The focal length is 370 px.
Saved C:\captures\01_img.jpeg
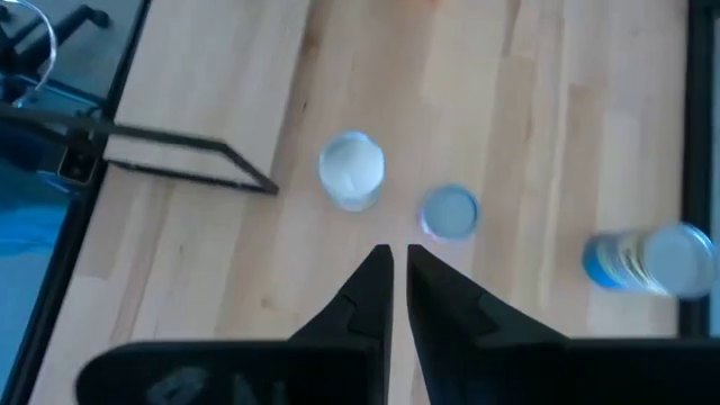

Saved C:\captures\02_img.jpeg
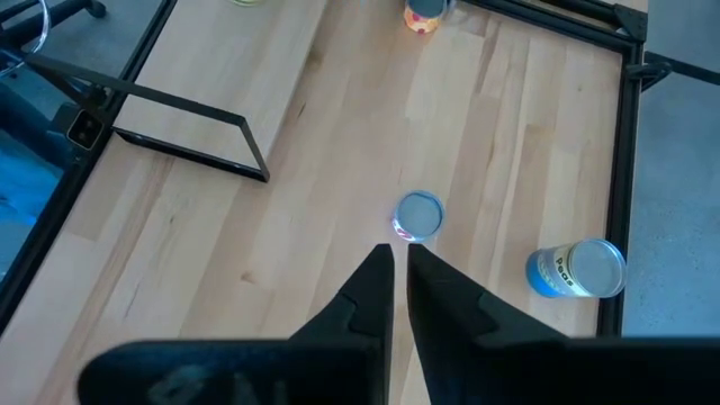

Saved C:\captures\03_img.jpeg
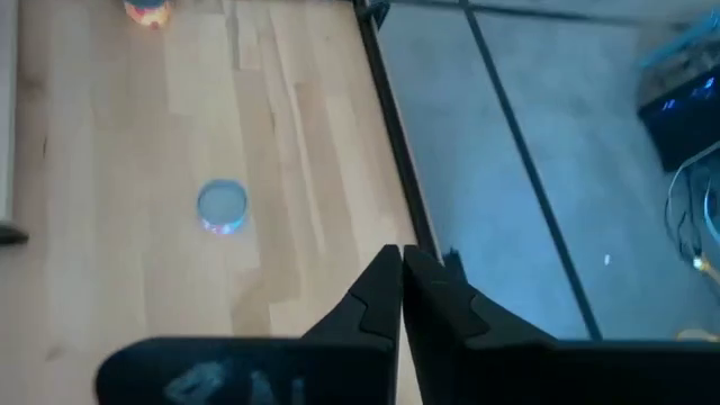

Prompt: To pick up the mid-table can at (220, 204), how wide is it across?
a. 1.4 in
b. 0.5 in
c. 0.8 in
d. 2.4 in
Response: d. 2.4 in

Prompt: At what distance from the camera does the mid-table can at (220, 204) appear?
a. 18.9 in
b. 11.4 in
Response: a. 18.9 in

